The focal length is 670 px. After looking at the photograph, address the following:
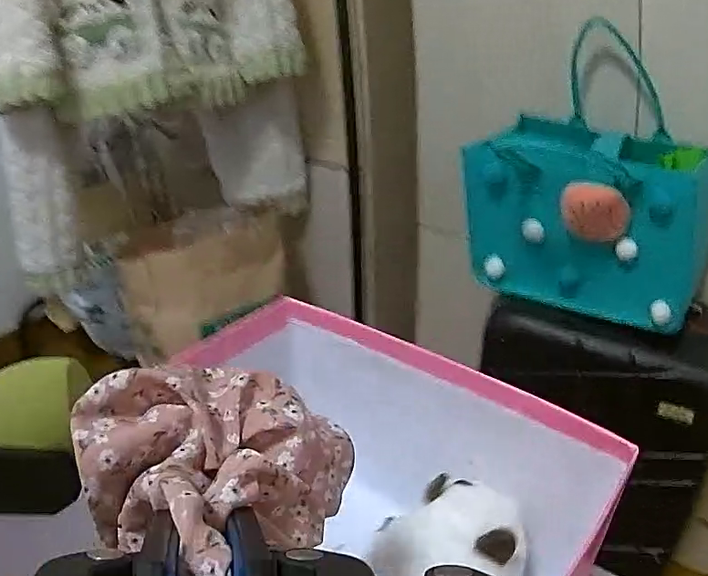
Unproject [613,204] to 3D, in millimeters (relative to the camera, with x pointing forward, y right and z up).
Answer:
(712, 289, 97)

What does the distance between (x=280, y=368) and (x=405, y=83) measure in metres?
0.904

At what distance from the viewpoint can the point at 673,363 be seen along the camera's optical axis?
746 mm

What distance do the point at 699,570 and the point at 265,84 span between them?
3.802ft

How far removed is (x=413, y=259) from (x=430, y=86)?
397 mm

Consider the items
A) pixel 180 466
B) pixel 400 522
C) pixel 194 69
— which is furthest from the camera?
pixel 194 69

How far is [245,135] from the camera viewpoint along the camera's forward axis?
1247 millimetres

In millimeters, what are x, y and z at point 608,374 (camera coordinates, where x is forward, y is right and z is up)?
(777, 309, -94)

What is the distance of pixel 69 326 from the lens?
1520mm

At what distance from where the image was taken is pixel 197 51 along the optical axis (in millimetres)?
1049

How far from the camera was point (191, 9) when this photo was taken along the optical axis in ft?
3.357

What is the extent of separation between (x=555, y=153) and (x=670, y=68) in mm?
245

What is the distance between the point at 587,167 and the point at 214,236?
703 mm

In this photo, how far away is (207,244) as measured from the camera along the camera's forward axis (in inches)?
47.19

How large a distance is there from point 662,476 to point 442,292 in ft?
1.601

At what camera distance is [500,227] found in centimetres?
82.8

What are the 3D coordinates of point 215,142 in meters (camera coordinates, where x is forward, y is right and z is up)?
(1.262, -0.253, 0.279)

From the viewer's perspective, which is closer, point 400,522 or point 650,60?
point 400,522

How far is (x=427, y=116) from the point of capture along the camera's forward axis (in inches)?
40.39

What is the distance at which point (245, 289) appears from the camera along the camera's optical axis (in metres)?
1.241

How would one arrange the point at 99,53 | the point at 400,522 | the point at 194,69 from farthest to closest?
the point at 194,69 → the point at 99,53 → the point at 400,522

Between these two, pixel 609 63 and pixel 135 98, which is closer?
pixel 609 63

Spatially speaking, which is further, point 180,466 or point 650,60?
point 650,60
